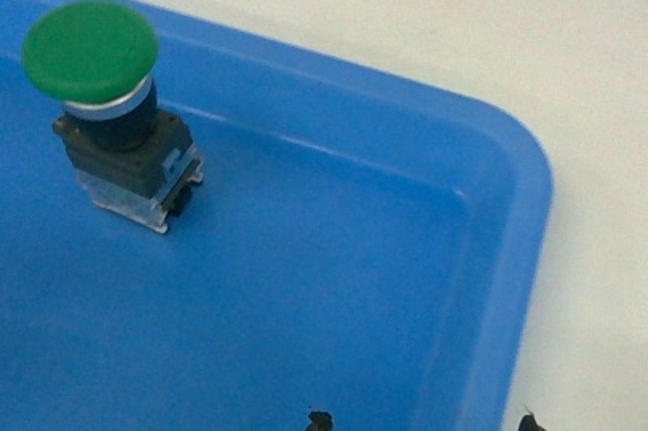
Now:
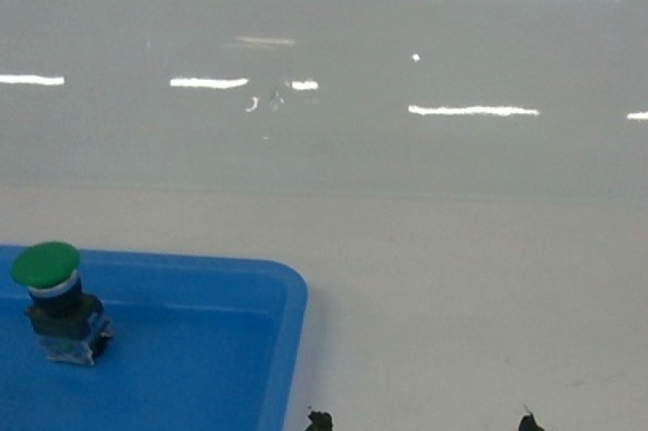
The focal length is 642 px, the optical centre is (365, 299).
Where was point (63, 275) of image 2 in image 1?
[123, 84]
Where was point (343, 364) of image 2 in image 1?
[578, 320]
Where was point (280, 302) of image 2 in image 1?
[492, 184]
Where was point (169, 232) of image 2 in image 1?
out of view
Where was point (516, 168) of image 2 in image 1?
out of view
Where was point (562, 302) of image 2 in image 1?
out of view
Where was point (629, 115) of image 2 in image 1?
out of view
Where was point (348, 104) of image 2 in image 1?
out of view
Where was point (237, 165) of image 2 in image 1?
out of view
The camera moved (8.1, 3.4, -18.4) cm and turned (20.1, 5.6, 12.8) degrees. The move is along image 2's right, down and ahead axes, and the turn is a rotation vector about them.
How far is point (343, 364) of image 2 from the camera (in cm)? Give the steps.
Same point in image 1: (578, 320)
Lens distortion: small
Without the rotation = (578, 320) rotated by (-20.1, -5.6, -12.8) degrees = (546, 508)
Disparity in x = 546 − 343 = 203 px
Pixels from centre = 546 − 365 = 181 px
Depth = (focal length × move right − pixels from centre × move ahead) ÷ disparity = (642 × 8.1 − 181 × (-18.4)) ÷ 203 = (5200.2 − (-3330.4)) ÷ 203 = 8530.6 ÷ 203 = 42.0 cm
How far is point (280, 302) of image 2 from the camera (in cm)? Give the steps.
Same point in image 1: (492, 184)
Lens distortion: small
Without the rotation = (492, 184) rotated by (-20.1, -5.6, -12.8) degrees = (424, 392)
Disparity in x = 424 − 280 = 144 px
Pixels from centre = 424 − 365 = 59 px
Depth = (focal length × move right − pixels from centre × move ahead) ÷ disparity = (642 × 8.1 − 59 × (-18.4)) ÷ 144 = (5200.2 − (-1085.6)) ÷ 144 = 6285.8 ÷ 144 = 43.7 cm
